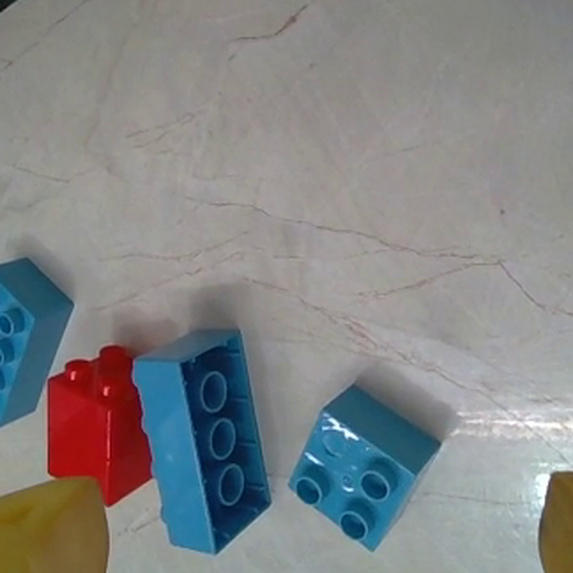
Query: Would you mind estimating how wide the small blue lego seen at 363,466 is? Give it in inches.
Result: 1.3 in
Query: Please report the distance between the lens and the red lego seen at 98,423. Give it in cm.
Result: 23.0 cm
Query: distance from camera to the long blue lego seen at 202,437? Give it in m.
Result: 0.217 m
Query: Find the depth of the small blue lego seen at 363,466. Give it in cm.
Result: 19.3 cm
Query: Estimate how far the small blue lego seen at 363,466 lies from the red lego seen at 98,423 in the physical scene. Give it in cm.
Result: 9.3 cm
